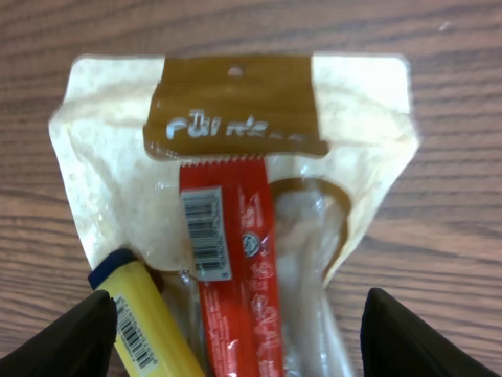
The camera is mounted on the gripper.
- The gripper needs to line up with the pale crinkly bag near (158, 113); what side-to-side move does that take (cm)? Leave out the unit. Positive means left.
= +2.9
- Operator question: how far should I jog the arm left/right and up/down to center on the red packet near (225, 190) (cm)? Leave out the unit. Count left and down as positive.
= +0.1, -2.1
- Looking down the gripper's axis, how far ahead of the tips is the red packet near (225, 190) (cm)? Leave out the unit.
= 3.4
- I'd like the distance from the camera to the pale crinkly bag near (158, 113). (in cm) Leave out the unit.
= 13.6
